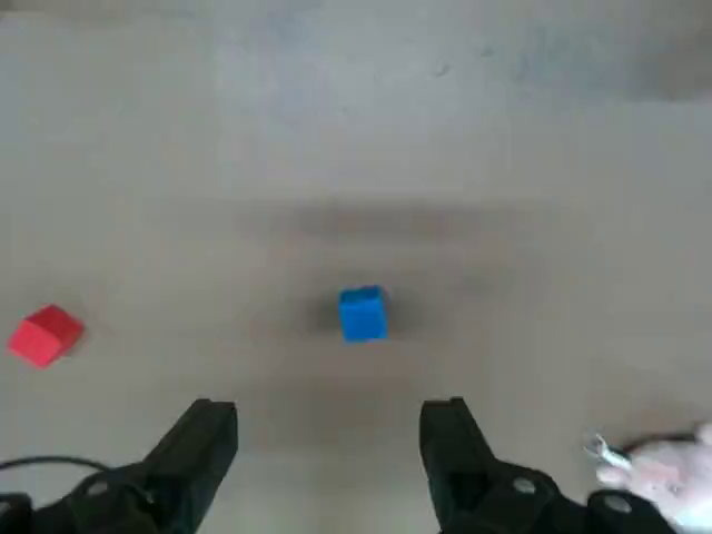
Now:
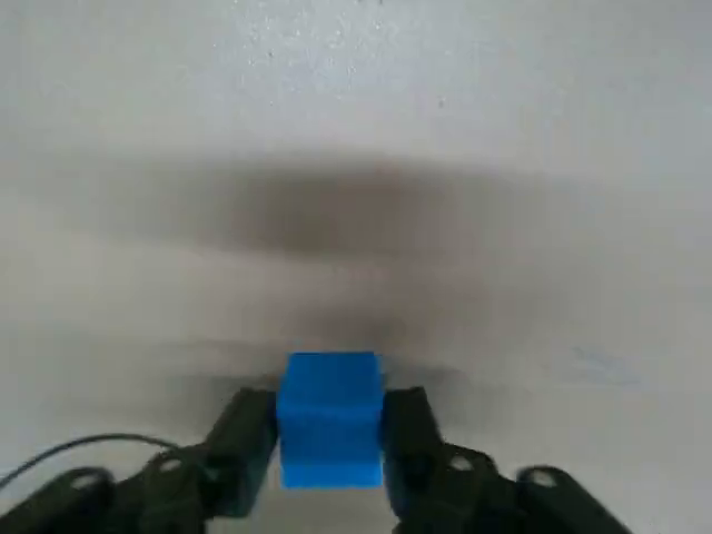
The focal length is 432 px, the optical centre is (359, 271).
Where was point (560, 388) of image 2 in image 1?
[455, 298]
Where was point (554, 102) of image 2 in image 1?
[425, 177]
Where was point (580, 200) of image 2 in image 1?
[444, 213]
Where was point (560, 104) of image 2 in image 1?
[427, 177]
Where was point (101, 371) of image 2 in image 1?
[250, 310]
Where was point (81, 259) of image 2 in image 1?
[242, 261]
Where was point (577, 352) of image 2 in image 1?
[459, 279]
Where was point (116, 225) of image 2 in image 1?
[256, 245]
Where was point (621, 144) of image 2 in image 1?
[455, 189]
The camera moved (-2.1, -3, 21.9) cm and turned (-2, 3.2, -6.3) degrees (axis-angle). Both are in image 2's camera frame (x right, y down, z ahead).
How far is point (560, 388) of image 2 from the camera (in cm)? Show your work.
Match in image 1: (455, 298)
Lens distortion: small
Corrected for the turn = (455, 298) rotated by (2, -3.2, 6.3) degrees = (427, 292)
Shift in x = 427 - 560 = -133 px
Pixels from centre = 427 - 359 = 68 px
Depth = (focal length × move right - pixels from centre × move ahead) / shift = (432 × (-2.1) - 68 × 21.9) / (-133) = (-907.2 - 1489.2) / (-133) = -2396.4 / (-133) = 18.0 cm
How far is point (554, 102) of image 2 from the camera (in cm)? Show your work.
Match in image 1: (425, 177)
Lens distortion: small
Corrected for the turn = (425, 177) rotated by (2, -3.2, 6.3) degrees = (412, 168)
Shift in x = 412 - 554 = -142 px
Pixels from centre = 412 - 359 = 53 px
Depth = (focal length × move right - pixels from centre × move ahead) / shift = (432 × (-2.1) - 53 × 21.9) / (-142) = (-907.2 - 1160.7) / (-142) = -2067.9 / (-142) = 14.6 cm
